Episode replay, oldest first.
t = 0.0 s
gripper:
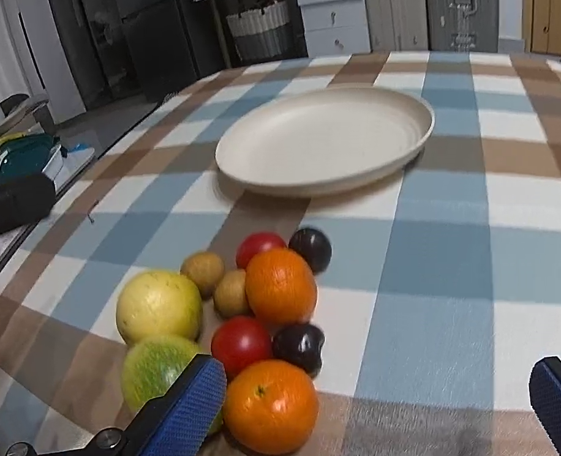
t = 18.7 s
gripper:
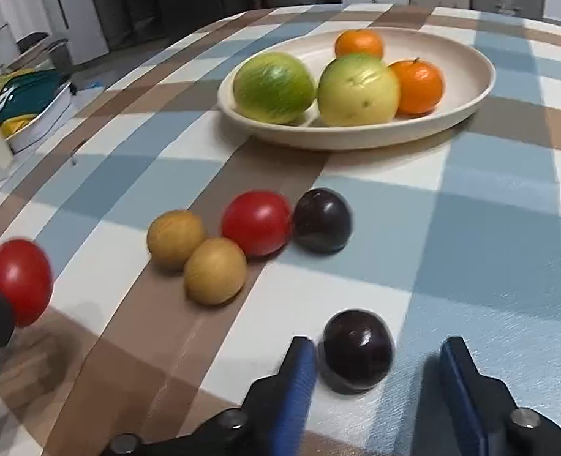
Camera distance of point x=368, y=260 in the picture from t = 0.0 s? 0.225 m.
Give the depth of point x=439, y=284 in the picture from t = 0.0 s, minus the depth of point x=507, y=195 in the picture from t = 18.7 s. 0.030 m.
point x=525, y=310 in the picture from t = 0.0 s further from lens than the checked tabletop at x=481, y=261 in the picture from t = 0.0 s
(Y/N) N.
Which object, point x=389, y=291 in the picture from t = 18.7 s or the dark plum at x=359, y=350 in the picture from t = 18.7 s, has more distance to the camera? Point x=389, y=291 in the picture from t = 18.7 s.
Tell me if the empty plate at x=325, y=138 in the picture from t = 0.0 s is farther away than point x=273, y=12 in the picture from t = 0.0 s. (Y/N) N.
